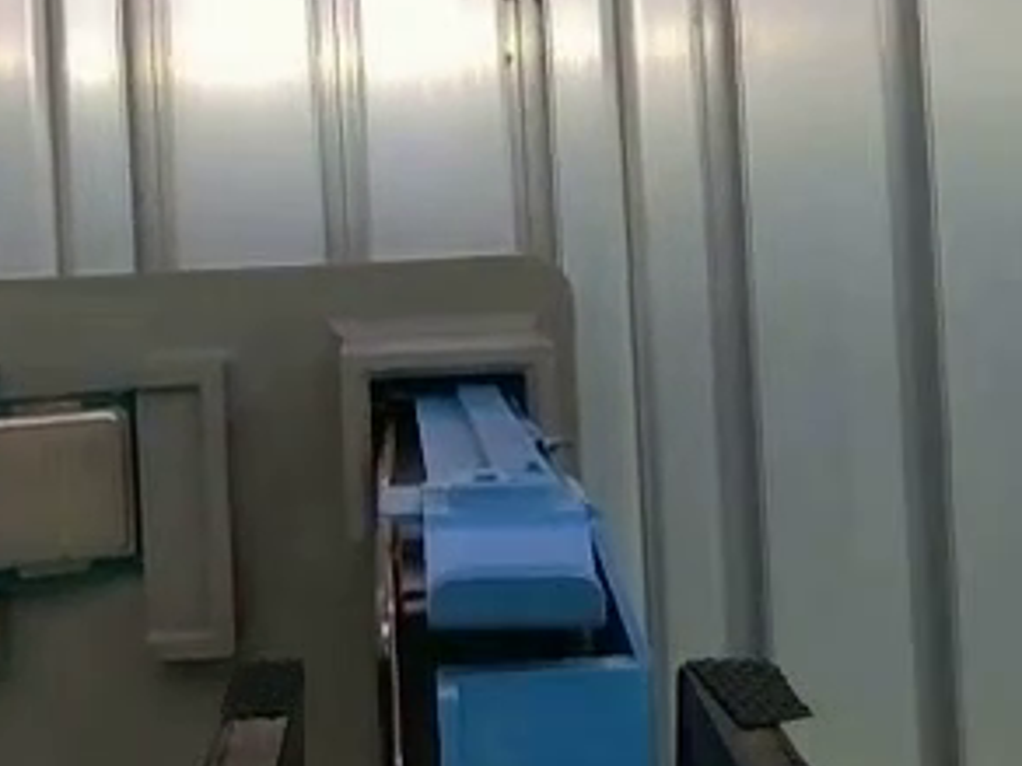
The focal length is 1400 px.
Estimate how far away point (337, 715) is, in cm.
28.0
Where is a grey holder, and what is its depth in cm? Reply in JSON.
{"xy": [239, 330], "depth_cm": 28.3}
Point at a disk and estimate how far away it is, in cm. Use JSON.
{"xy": [512, 564], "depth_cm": 13.2}
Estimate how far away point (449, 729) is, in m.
0.131
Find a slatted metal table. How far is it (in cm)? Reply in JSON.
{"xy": [974, 379], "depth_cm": 29.6}
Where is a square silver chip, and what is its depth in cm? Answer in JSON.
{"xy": [40, 491], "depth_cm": 27.2}
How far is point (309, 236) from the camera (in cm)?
29.2
